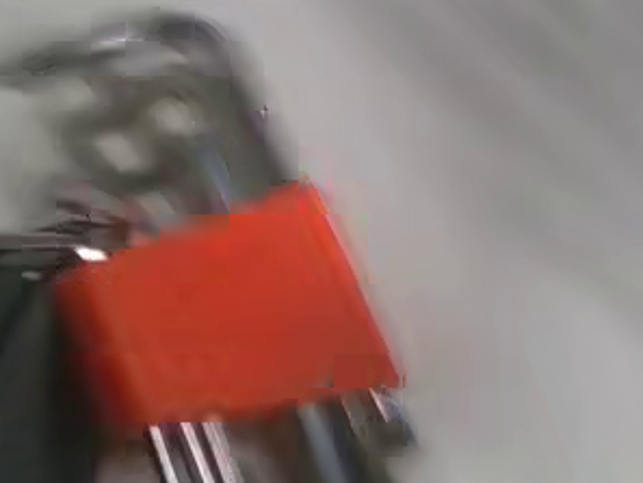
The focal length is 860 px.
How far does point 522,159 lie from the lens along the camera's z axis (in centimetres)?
16.6

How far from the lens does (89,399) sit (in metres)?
0.087

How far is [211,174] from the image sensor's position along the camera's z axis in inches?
4.74

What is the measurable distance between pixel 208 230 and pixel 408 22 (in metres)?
0.099

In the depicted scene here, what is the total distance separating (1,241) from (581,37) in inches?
5.97

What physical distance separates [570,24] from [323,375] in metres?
0.150

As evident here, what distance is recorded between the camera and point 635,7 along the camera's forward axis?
0.754ft

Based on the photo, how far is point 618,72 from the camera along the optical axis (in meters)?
0.204

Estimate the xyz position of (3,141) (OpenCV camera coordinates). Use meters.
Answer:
(-0.040, -0.013, 0.111)

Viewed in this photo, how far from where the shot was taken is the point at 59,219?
10.8 centimetres

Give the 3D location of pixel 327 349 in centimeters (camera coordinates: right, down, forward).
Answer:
(0.1, 1.1, 8.7)

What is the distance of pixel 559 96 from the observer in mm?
185

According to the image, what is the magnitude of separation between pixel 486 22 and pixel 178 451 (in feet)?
0.423

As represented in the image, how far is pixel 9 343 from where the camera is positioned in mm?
74

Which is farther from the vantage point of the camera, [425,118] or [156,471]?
[425,118]

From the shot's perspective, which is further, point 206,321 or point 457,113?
point 457,113

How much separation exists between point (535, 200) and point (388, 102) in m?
0.034

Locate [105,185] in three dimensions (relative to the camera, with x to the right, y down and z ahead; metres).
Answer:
(-0.028, -0.007, 0.114)

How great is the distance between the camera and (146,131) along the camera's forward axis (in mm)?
120

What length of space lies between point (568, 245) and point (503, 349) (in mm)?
33
